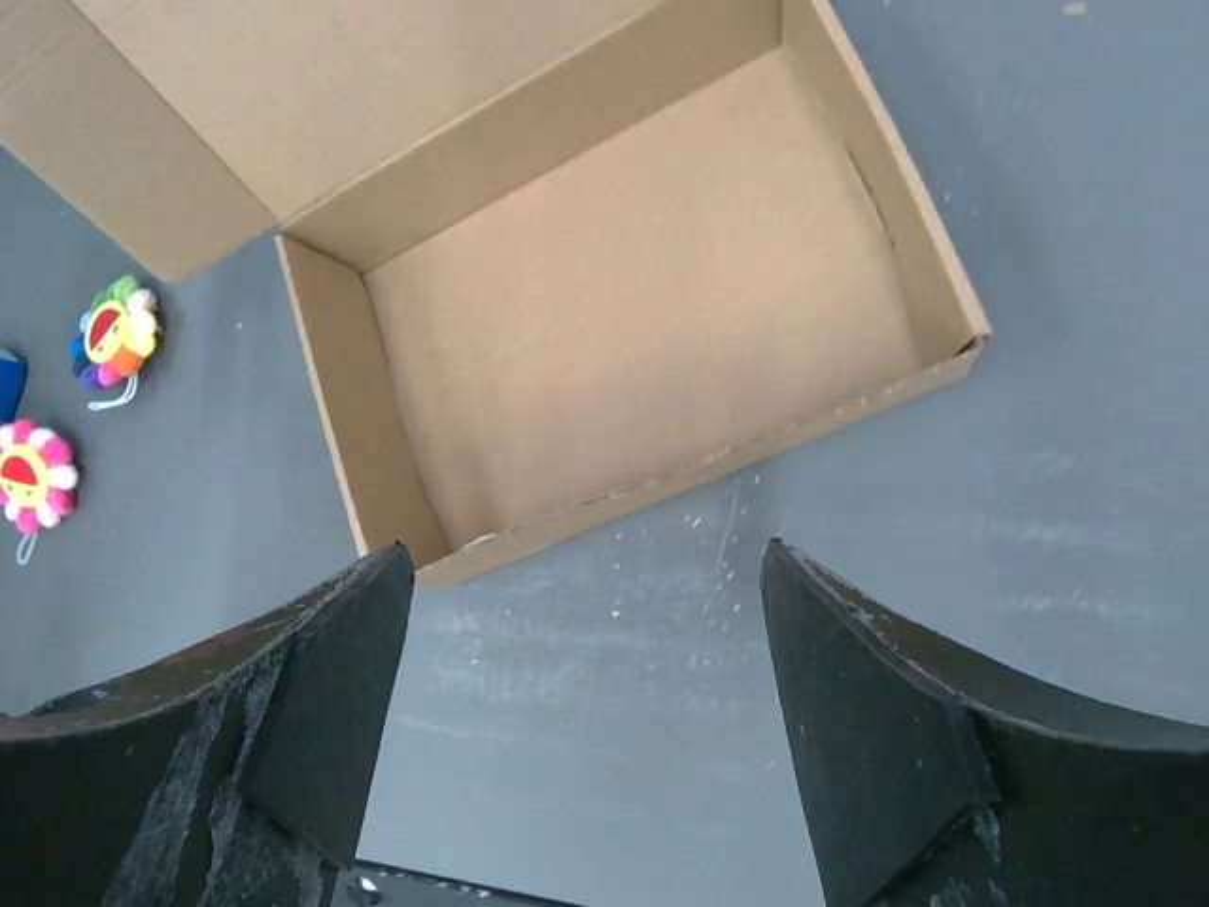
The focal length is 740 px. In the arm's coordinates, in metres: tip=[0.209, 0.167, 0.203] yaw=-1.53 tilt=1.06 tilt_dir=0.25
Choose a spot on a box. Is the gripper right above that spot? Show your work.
Box: at (614, 250)
Where the gripper would land: (742, 565)
Gap right in the image ≈ -0.057 m
Gap up in the image ≈ 0.151 m
Image right, in the arm's axes = (cos(yaw), sin(yaw)) = (cos(-1.53), sin(-1.53)) = (0.041, -0.999)
Image up, in the arm's axes = (-sin(yaw), cos(yaw)) = (0.999, 0.041)
Move = gap right × image right + gap up × image up = -0.057 × (0.041, -0.999) + 0.151 × (0.999, 0.041) = (0.149, 0.063) m
Target = tip + move = (0.209, 0.167) + (0.149, 0.063) = (0.358, 0.230) m
Length of the move = √(0.149² + 0.063²) = 0.162 m
Lined up (within 0.02 m)? 0.162 ≥ 0.02, so no
